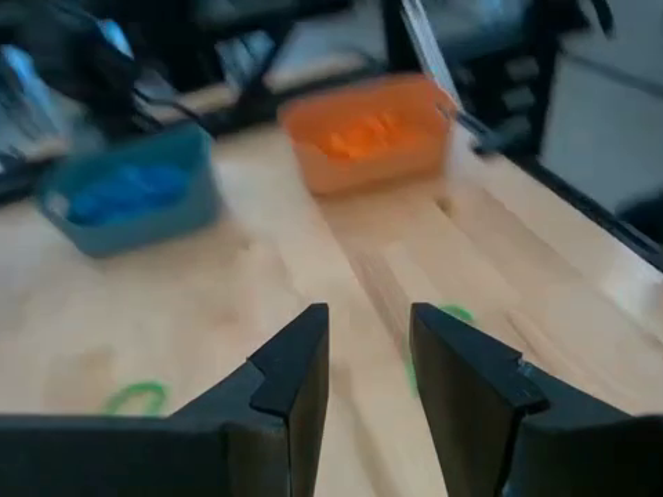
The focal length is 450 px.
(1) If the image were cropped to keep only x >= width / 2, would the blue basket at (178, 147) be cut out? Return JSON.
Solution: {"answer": "yes"}
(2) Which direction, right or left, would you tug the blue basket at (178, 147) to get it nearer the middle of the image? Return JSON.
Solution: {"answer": "right"}
